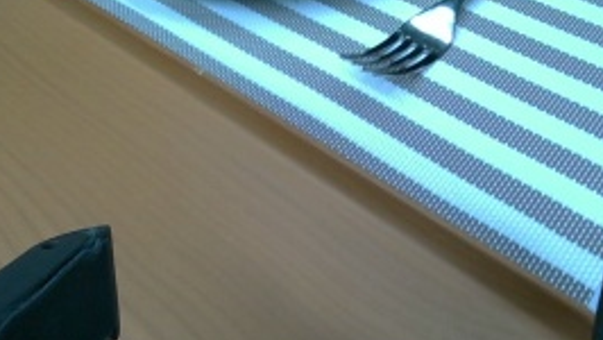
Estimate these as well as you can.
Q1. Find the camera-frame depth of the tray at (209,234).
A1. Maybe 17.2 centimetres.

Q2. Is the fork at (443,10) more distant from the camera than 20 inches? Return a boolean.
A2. False

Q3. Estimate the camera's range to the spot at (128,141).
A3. Maybe 20.0 centimetres.

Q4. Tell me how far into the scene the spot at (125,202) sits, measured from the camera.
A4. I'd say 18.3 centimetres.

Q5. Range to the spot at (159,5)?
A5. Around 25.2 centimetres.

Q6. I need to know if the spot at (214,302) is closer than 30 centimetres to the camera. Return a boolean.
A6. True

